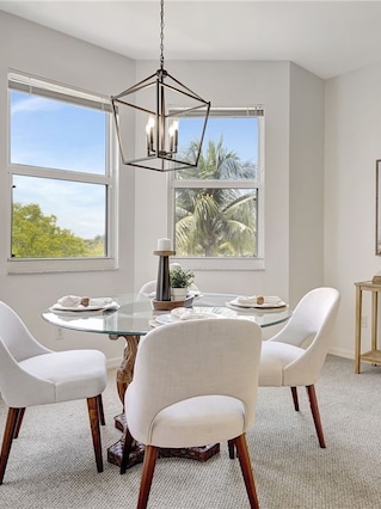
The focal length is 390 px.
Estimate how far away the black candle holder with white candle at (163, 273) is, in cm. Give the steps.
Edge pixels: (165, 238), (160, 301)
True size: about 33.9 cm
Size in pixels = sqrt((165 - 160)^2 + (301 - 238)^2) = 63 px
Distance from the camera = focal length * true size / size in pixels = 390 * 33.9 / 63 = 209.9 cm
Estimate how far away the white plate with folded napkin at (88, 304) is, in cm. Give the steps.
Edge pixels: (49, 307), (119, 307)
True size: about 35.0 cm
Size in pixels = 119 - 49 = 70 px
Distance from the camera = focal length * true size / size in pixels = 390 * 35.0 / 70 = 195.0 cm
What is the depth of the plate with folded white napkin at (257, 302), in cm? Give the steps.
Edge pixels: (228, 302), (286, 302)
True size: about 31.4 cm
Size in pixels = 286 - 228 = 58 px
Distance from the camera = focal length * true size / size in pixels = 390 * 31.4 / 58 = 211.1 cm
